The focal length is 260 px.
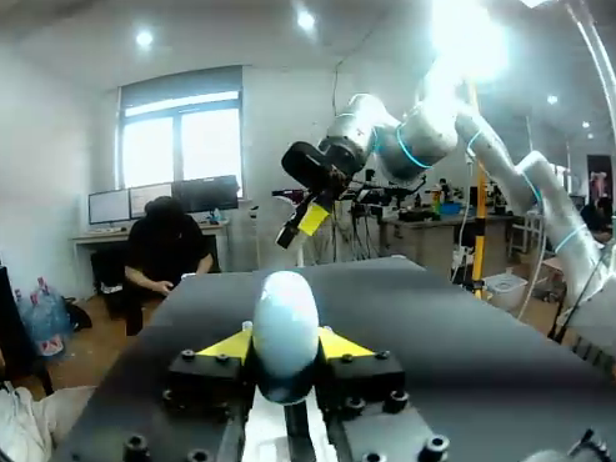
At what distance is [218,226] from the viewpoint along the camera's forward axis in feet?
6.739

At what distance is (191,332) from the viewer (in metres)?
0.402

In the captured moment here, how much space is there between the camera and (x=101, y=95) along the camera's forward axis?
85.60 inches

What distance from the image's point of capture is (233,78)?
255.1 cm

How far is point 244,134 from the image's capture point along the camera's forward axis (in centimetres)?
269.0

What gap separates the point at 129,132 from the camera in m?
2.488

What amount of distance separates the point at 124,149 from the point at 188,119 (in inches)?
35.06

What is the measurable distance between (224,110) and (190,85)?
1.739 ft

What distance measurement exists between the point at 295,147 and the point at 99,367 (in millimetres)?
1745

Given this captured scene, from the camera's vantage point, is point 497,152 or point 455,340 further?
point 497,152

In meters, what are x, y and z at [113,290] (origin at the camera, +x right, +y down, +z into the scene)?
(-1.575, 0.491, 1.673)

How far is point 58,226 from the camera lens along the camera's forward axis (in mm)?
1641

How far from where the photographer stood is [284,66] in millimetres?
2625

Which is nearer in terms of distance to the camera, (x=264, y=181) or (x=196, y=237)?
(x=196, y=237)

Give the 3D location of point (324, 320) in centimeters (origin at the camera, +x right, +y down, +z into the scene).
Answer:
(3.1, 15.9, 45.0)

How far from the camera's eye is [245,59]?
7.843 feet

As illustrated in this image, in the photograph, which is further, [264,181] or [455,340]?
[264,181]

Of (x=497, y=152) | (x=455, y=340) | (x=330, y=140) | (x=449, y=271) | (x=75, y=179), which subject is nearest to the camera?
(x=455, y=340)

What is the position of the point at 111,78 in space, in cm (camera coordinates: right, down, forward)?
(-213.6, -173.8, 194.2)

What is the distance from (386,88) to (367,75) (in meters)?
0.273

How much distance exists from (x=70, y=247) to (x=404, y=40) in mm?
4106

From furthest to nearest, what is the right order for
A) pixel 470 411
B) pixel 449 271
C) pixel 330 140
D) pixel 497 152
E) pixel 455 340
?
pixel 449 271, pixel 497 152, pixel 330 140, pixel 455 340, pixel 470 411

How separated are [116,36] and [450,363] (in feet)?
9.476
